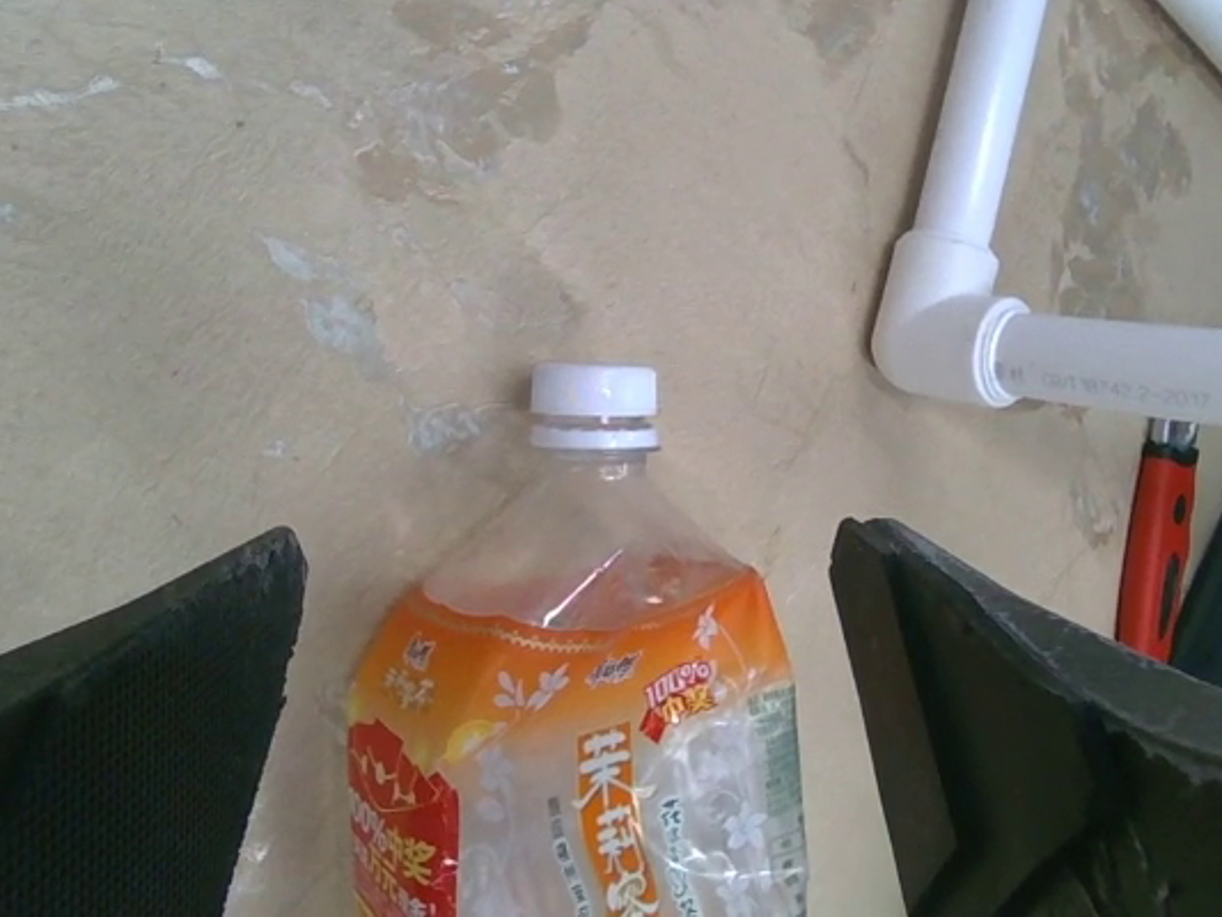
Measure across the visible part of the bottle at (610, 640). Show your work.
True size ≈ 10.3 cm
Edges: (374, 640), (780, 640)
Apparent size = 780 - 374 = 406 px
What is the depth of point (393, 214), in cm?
23.0
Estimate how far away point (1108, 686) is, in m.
0.083
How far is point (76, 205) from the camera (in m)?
0.191
